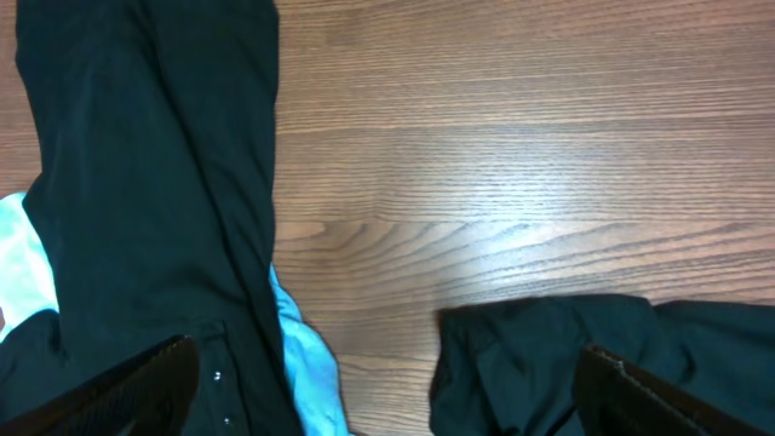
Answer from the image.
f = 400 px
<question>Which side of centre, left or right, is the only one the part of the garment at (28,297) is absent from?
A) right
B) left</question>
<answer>A</answer>
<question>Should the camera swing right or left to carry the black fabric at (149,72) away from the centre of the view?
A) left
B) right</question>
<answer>B</answer>
